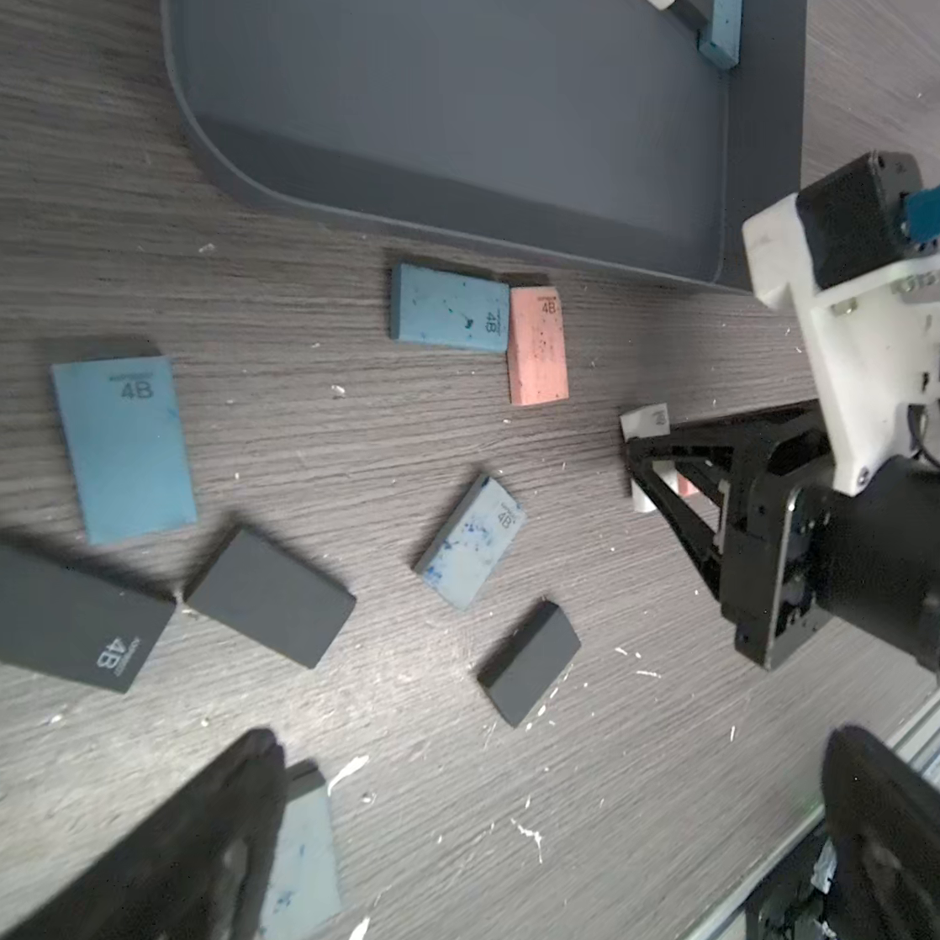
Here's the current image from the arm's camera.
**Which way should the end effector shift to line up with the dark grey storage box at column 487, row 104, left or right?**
From what I can see, left.

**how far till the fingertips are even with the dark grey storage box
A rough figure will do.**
Around 7 in forward.

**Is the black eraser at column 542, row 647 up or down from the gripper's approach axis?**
It's down.

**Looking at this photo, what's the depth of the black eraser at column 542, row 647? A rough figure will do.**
Maybe 10 in.

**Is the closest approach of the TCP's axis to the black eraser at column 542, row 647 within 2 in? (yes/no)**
No.

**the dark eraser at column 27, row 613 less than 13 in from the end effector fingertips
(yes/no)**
Yes.

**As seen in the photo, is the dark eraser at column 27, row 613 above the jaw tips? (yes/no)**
Yes.

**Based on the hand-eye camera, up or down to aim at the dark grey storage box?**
That's a move up.

